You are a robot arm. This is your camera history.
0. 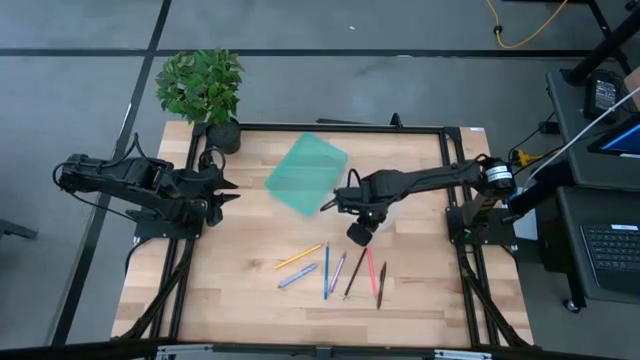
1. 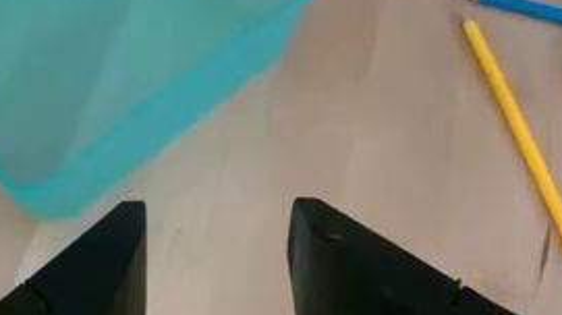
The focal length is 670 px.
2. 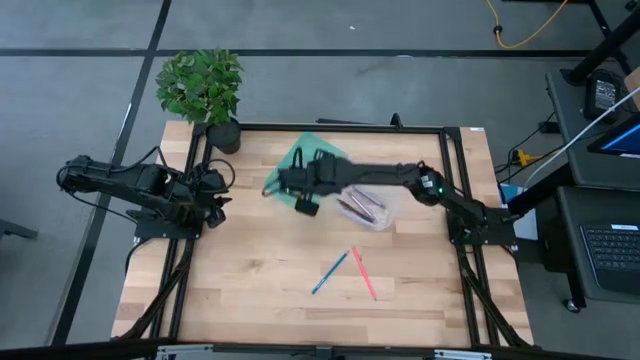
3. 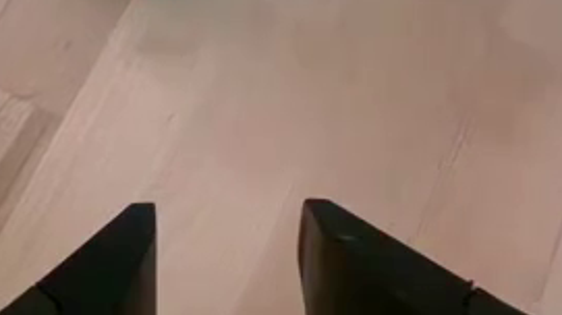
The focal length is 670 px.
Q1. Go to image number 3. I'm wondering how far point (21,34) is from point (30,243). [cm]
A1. 8.9

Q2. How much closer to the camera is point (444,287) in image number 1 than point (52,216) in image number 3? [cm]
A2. 17.4

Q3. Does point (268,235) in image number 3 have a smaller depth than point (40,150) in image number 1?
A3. yes

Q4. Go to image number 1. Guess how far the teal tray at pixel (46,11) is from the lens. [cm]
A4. 37.3

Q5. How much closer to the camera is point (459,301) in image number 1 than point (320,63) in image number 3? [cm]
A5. 20.4

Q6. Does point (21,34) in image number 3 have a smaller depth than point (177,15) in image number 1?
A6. yes

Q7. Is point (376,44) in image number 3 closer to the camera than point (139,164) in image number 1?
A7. yes

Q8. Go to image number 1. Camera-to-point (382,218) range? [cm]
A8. 34.9

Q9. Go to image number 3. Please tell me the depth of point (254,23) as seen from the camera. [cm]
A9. 28.0

